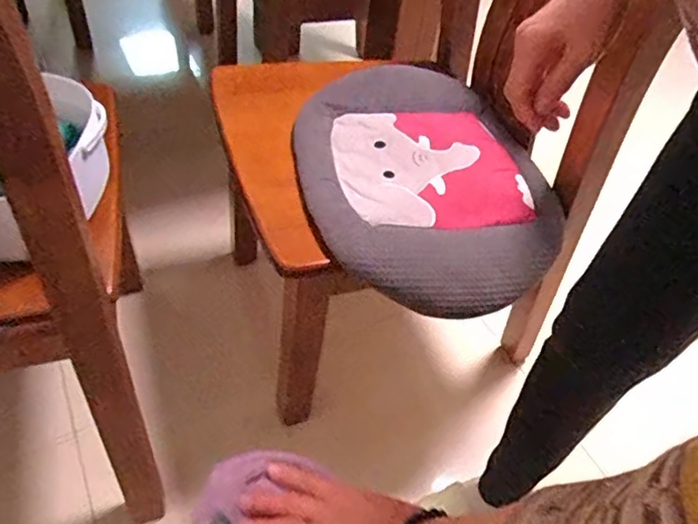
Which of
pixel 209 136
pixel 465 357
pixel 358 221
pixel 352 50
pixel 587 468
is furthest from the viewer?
pixel 352 50

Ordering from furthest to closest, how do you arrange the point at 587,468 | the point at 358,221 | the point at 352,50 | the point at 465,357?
the point at 352,50
the point at 465,357
the point at 587,468
the point at 358,221

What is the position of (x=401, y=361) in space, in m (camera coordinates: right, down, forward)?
(0.101, 0.194, 1.119)

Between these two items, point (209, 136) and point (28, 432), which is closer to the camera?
point (28, 432)

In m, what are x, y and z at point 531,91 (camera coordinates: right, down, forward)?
(0.143, -0.133, 0.450)

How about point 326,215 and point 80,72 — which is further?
point 80,72

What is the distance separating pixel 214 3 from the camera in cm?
172.6

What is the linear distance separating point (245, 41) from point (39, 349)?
4.851 ft

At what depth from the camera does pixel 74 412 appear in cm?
94.5

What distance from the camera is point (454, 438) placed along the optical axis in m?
1.079

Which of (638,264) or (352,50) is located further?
(352,50)

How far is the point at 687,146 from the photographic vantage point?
1.844 ft

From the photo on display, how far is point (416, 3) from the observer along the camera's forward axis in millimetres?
1105

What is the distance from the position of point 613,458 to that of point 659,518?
0.608 meters

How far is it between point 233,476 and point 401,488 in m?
0.598

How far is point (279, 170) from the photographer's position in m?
0.778

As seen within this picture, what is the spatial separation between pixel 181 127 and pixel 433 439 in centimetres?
94.9

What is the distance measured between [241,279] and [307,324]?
42.4 centimetres

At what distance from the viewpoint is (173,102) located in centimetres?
143.7

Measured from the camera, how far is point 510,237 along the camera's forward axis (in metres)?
0.745

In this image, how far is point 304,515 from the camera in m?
0.476

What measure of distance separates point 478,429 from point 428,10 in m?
0.807

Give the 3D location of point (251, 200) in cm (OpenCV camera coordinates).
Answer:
(-12.4, -7.8, 73.4)
